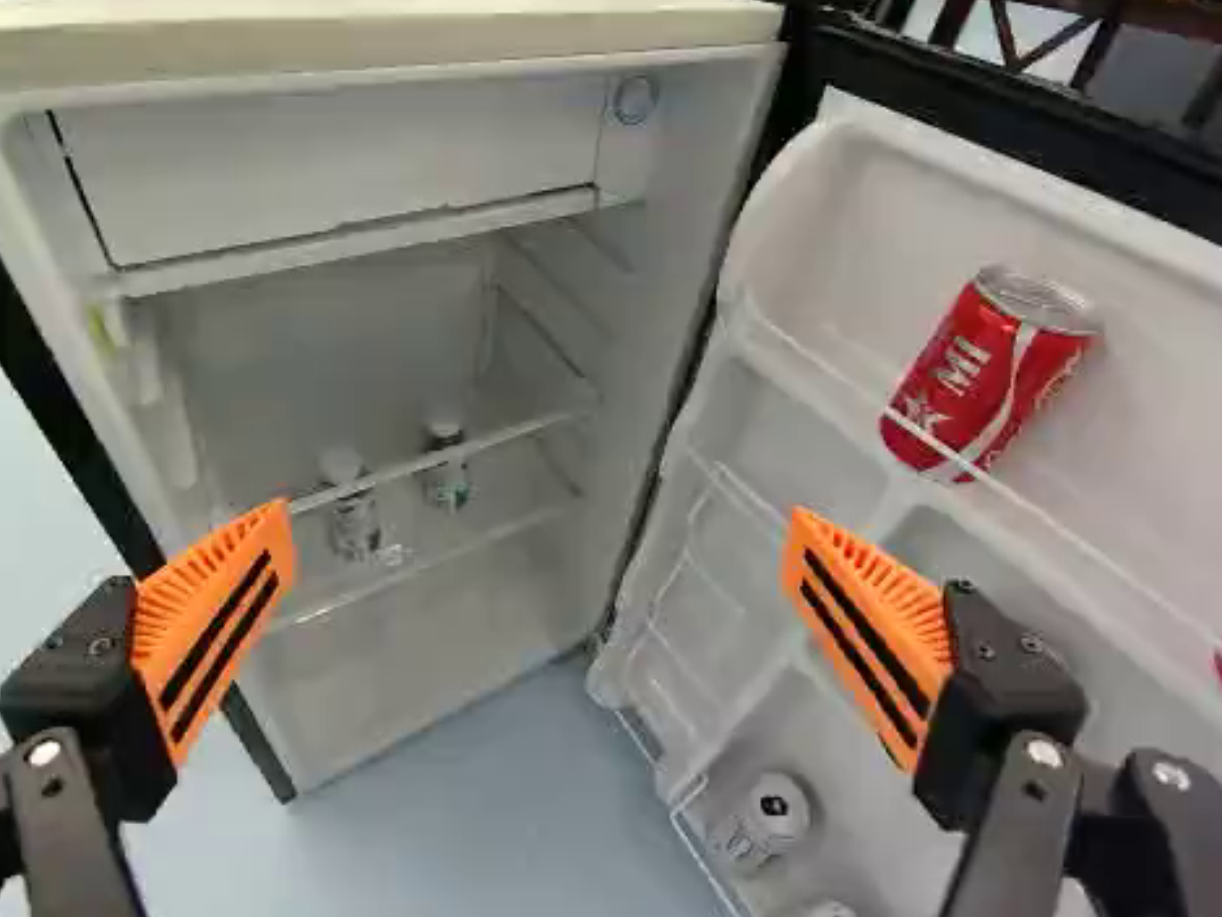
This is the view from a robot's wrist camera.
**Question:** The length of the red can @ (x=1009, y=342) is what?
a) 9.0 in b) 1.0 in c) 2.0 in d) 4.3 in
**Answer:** d) 4.3 in

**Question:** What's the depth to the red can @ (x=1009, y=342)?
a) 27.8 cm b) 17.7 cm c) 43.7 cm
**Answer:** a) 27.8 cm

